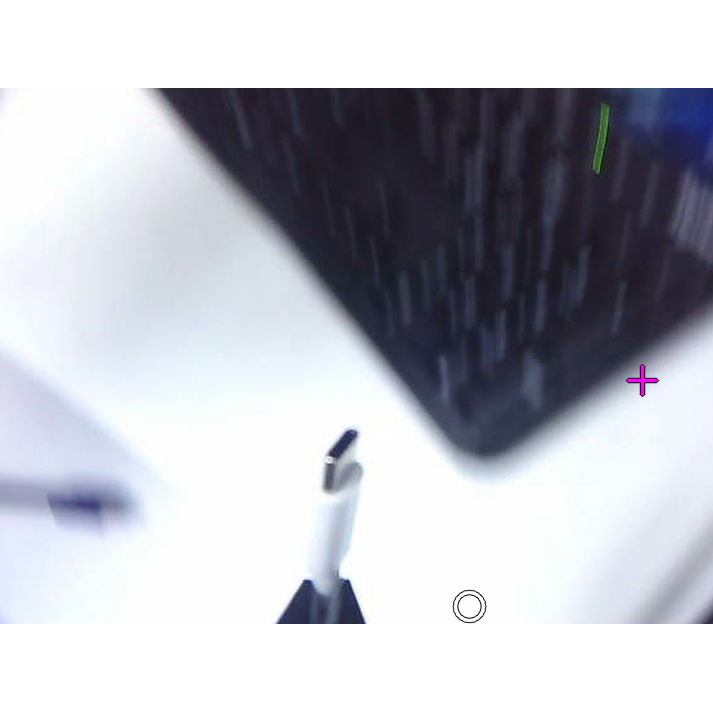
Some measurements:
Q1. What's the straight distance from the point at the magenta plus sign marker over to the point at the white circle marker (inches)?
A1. 4.3 inches

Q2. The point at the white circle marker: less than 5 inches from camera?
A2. no

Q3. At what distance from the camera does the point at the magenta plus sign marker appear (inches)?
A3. 8.8 inches

